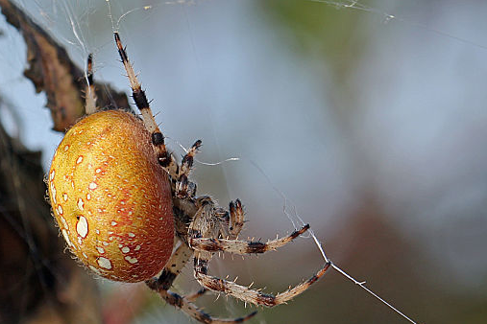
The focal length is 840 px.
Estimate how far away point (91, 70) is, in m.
0.07
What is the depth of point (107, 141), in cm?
6.5
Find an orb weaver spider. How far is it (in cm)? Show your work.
Position in the image: (148, 207)
Opposite edges: (67, 132), (255, 313)
Apparent span = √((255 - 67)² + (313 - 132)²) = 261 px
Actual span ≈ 2.1 cm
Depth = focal length × actual span / apparent span = 840 × 2.1 / 261 = 6.8 cm
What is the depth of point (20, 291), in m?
0.08
